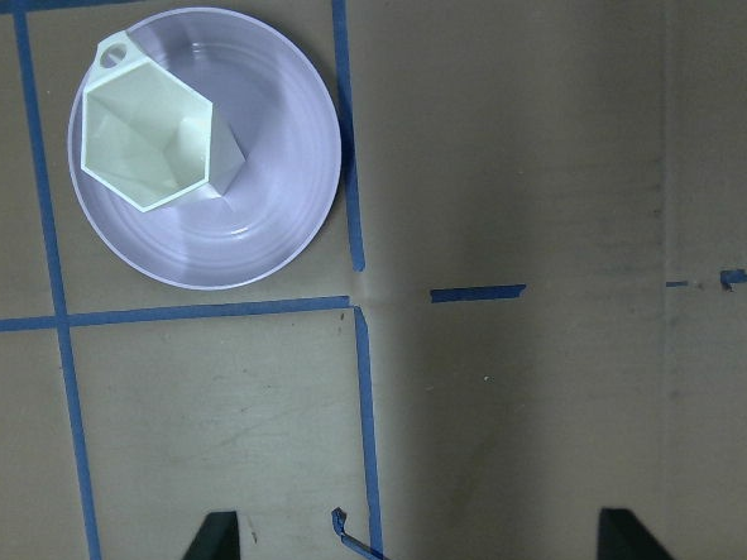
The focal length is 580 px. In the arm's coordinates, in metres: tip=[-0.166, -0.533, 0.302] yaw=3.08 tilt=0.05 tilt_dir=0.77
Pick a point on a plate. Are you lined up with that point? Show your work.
Plate: at (247, 228)
Spot straight below the gripper: (403, 324)
Error right in the picture ≈ -0.121 m
Error up in the picture ≈ 0.077 m
Picture right, in the arm's axes = (cos(yaw), sin(yaw)) = (cos(3.08), sin(3.08)) = (-0.998, 0.062)
Picture up, in the arm's axes = (-sin(yaw), cos(yaw)) = (-0.062, -0.998)
Move = error right · picture right + error up · picture up = -0.121 · (-0.998, 0.062) + 0.077 · (-0.062, -0.998) = (0.116, -0.084) m
Goal = tip + move = (-0.166, -0.533) + (0.116, -0.084) = (-0.050, -0.617) m
Distance to move = √(0.116² + (-0.084)²) = 0.143 m
Lined up (within 0.02 m)? 0.143 ≥ 0.02, so no
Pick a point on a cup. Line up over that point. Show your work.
Cup: at (145, 133)
Spot straight below the gripper: (403, 324)
Error right in the picture ≈ -0.183 m
Error up in the picture ≈ 0.144 m
Picture right, in the arm's axes = (cos(yaw), sin(yaw)) = (cos(3.08), sin(3.08)) = (-0.998, 0.062)
Picture up, in the arm's axes = (-sin(yaw), cos(yaw)) = (-0.062, -0.998)
Move = error right · picture right + error up · picture up = -0.183 · (-0.998, 0.062) + 0.144 · (-0.062, -0.998) = (0.174, -0.155) m
Goal = tip + move = (-0.166, -0.533) + (0.174, -0.155) = (0.008, -0.688) m
Distance to move = √(0.174² + (-0.155)²) = 0.233 m
Lined up before moving (within 0.02 m)? 0.233 ≥ 0.02, so no
